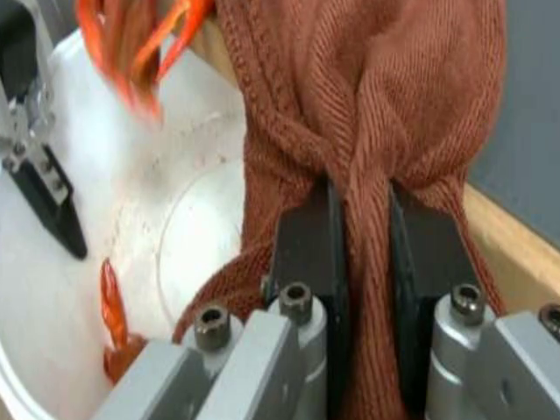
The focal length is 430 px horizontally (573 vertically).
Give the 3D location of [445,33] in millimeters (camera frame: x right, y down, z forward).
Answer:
(52, -42, 128)

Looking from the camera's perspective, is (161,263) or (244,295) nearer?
(244,295)

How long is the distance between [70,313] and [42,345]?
0.093 ft

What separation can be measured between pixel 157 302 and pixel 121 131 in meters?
0.095

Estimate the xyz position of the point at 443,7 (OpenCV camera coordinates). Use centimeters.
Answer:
(5.3, -5.0, 13.2)

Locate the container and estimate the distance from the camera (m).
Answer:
[14, 327], 0.244 m

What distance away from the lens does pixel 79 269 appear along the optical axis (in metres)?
0.296

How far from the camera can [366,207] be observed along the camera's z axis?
0.111 meters

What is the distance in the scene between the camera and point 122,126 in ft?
1.031

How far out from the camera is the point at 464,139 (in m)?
0.124

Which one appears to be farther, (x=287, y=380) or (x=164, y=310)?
(x=164, y=310)

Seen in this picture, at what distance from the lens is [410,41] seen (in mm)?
127

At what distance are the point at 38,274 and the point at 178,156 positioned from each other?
4.45 inches

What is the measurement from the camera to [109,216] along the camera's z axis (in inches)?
12.51

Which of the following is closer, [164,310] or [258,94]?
[258,94]

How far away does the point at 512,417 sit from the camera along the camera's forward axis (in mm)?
69

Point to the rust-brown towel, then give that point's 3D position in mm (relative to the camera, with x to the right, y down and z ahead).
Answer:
[365, 28], at (28, -43, 132)

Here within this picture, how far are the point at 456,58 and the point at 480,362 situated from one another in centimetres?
7.9

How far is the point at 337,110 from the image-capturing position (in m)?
0.122
